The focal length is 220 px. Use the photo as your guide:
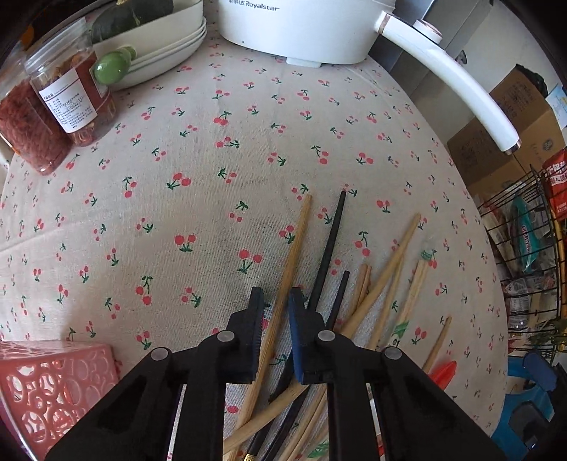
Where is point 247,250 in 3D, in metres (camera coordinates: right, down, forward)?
(-0.018, 0.007, 0.135)

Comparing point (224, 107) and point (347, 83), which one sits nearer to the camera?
point (224, 107)

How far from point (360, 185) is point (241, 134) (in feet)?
0.341

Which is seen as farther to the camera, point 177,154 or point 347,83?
point 347,83

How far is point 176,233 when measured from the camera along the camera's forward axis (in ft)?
0.426

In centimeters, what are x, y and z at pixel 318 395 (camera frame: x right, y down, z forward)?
(2.6, 10.0, 11.2)

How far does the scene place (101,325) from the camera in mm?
103

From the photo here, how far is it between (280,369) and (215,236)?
93 millimetres

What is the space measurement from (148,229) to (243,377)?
0.112 metres

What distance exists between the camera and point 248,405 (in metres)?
0.101

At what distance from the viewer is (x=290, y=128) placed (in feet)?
0.546

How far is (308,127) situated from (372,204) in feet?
0.282

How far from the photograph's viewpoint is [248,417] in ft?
0.323

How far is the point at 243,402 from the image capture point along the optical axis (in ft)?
0.348

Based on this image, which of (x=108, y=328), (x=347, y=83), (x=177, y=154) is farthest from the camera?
(x=347, y=83)

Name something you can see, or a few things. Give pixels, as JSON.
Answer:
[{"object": "pink perforated holder", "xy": [53, 383]}]

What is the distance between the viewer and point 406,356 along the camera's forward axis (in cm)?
6.1

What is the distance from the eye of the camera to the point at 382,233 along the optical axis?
153 millimetres
